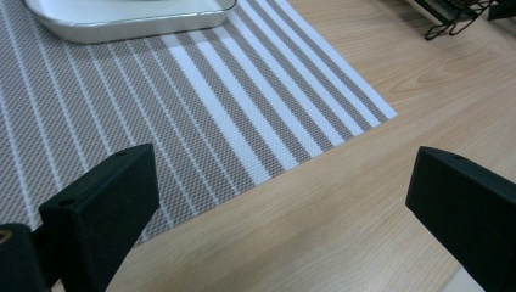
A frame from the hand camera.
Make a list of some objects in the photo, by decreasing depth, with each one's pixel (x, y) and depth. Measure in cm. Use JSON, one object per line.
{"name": "silver metal tray", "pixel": [74, 21], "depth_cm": 19.0}
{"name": "gray striped placemat", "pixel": [226, 110], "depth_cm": 18.2}

